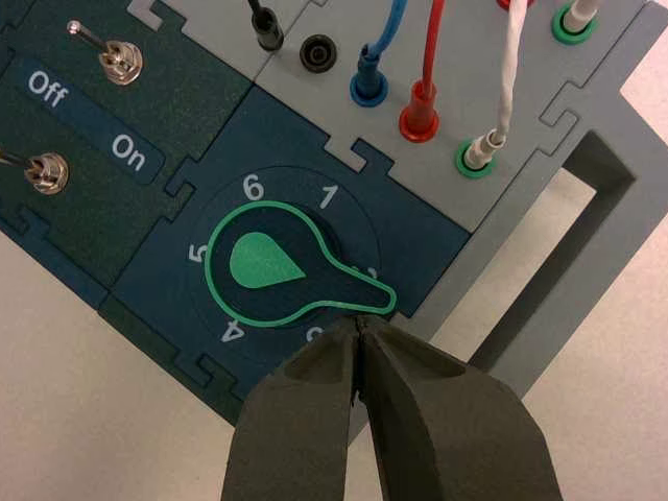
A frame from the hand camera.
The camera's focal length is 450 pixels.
ok so point [490, 422] and point [509, 347], which one is further away from the camera in this shot
=> Point [509, 347]
ok so point [621, 152] and point [40, 380], which one is further away from the camera in this shot
=> Point [40, 380]
ok so the knob at pixel [280, 264] and point [275, 52], which one is further away from the camera in this shot
=> Point [275, 52]
ok so point [452, 439] and point [593, 145], which one is further away from the camera in this shot
=> Point [593, 145]
how far is it the knob at pixel [280, 264] to point [452, 439]
A rough figure will do.
=> 3 inches
